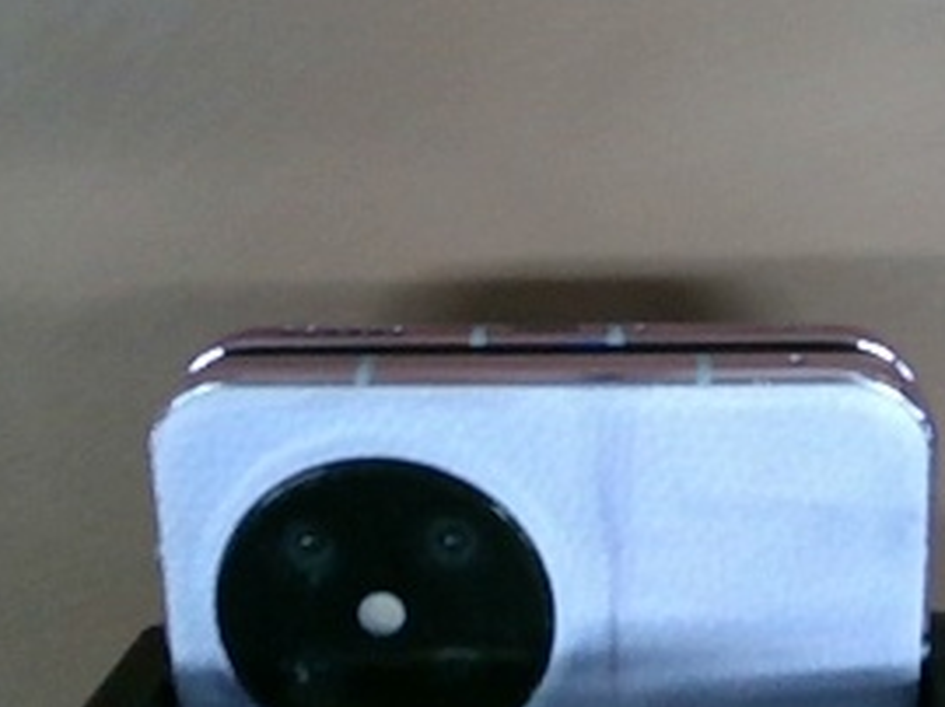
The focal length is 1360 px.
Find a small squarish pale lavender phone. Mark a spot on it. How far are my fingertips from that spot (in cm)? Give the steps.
Where the fingertips would meet: at (559, 656), depth ≈ 16.4 cm
Small squarish pale lavender phone: at (551, 614), depth ≈ 12.5 cm
Ahead = object depth − fingertip depth = 12.5 − 16.4 = -3.9 cm
Right of the fingertips ≈ 0.2 cm
Down from the fingertips ≈ -1.8 cm
Straight-line distance = √(ahead² + right² + down²) = √((-3.9)² + 0.2² + (-1.8)²) = 4.3 cm
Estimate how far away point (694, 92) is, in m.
0.159
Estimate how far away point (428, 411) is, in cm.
12.2
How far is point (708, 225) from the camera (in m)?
0.162
